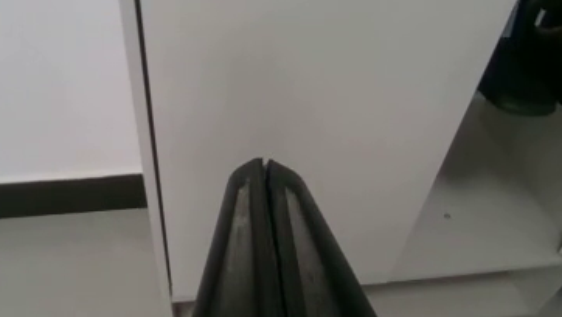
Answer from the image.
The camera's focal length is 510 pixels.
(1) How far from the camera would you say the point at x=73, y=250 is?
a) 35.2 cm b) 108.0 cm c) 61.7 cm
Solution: c
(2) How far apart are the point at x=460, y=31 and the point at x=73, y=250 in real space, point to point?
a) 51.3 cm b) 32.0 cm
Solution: a
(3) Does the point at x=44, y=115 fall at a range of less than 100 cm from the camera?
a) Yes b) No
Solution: a
